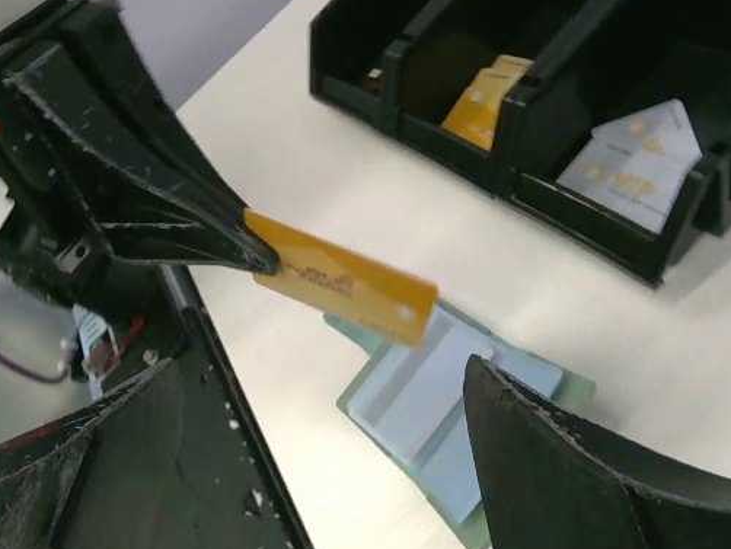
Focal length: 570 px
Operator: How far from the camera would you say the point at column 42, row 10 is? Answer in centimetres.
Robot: 21.3
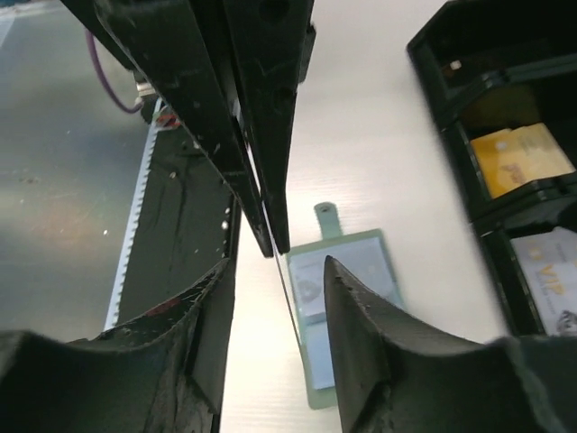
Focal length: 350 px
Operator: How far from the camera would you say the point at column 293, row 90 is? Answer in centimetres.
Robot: 11.3
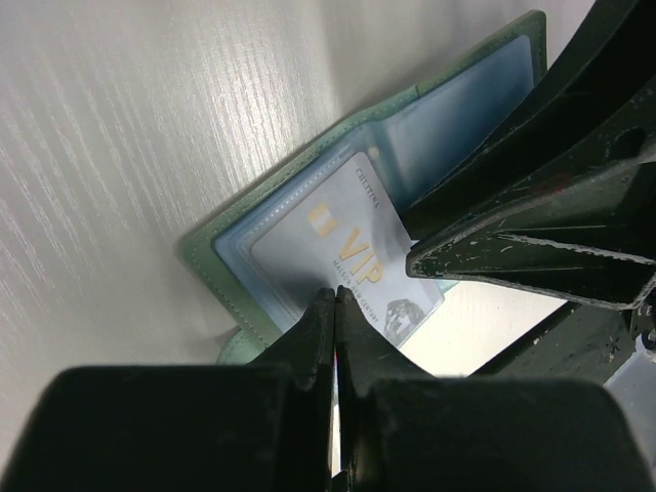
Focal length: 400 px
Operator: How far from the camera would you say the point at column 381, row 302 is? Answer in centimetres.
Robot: 15.9
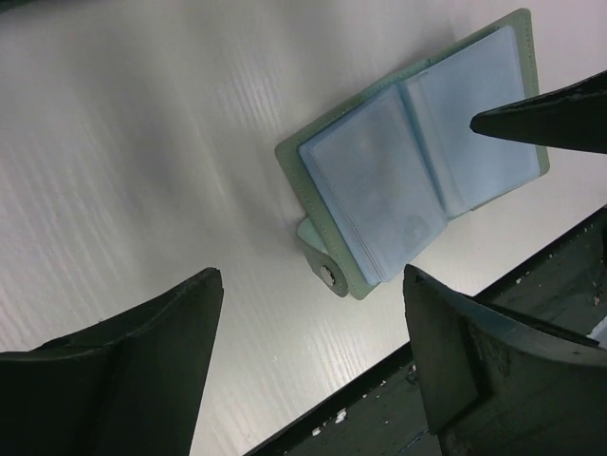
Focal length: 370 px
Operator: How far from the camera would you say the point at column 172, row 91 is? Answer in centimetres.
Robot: 15.4
